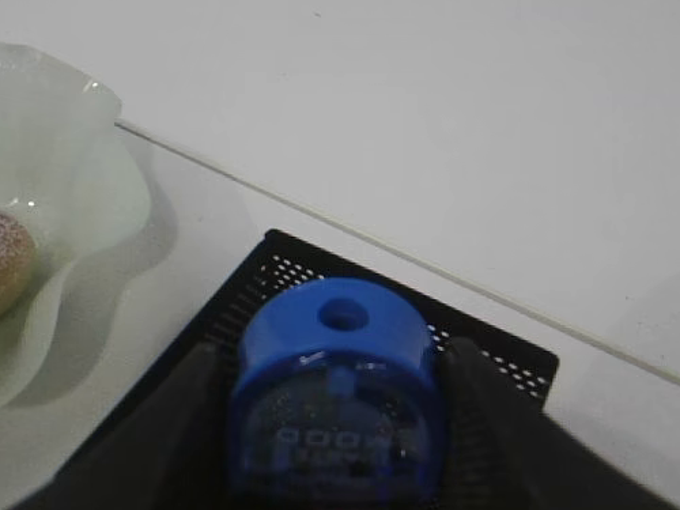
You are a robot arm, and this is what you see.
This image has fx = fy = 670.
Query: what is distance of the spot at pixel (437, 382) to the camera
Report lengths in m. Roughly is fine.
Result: 0.11 m.
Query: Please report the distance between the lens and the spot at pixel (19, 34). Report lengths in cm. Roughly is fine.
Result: 40 cm.
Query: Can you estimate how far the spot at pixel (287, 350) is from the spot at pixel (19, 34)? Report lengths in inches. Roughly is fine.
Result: 15 in.
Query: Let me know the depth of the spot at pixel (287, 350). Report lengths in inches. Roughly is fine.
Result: 4 in.
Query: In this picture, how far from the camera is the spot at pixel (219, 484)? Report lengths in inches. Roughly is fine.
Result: 4 in.
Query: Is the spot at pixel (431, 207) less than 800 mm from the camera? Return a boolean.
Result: True
